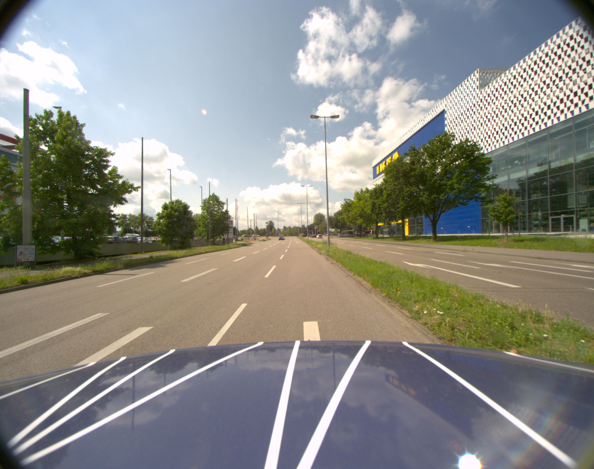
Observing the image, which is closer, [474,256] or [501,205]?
[474,256]

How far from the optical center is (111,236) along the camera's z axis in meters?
14.8

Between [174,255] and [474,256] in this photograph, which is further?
[174,255]

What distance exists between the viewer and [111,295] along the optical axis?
6672 mm

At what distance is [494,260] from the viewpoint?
11.8 meters

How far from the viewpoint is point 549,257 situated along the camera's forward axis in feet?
40.2

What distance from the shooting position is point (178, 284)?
7861 millimetres

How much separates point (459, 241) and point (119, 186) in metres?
34.6

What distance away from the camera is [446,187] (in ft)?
86.8

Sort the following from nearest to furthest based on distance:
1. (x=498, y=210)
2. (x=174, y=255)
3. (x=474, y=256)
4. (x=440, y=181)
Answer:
(x=474, y=256) → (x=174, y=255) → (x=498, y=210) → (x=440, y=181)

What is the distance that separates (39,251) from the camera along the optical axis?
12270 millimetres

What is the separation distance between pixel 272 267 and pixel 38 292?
8.72 metres

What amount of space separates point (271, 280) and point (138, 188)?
15.6 metres

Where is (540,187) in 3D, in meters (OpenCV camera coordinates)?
(44.70, -9.11, 38.42)

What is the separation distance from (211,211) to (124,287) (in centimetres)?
3284

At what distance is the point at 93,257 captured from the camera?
51.4ft

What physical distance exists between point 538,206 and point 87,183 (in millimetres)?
65303

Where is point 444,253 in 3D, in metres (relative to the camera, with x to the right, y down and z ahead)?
(11.27, 1.28, 16.02)

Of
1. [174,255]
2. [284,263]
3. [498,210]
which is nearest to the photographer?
[284,263]

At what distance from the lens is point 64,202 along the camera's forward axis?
14.2 meters

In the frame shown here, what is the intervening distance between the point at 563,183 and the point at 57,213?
2647 inches

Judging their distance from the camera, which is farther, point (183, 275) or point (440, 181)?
point (440, 181)

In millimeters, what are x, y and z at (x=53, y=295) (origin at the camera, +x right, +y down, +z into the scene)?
(-8094, 1948, 6898)
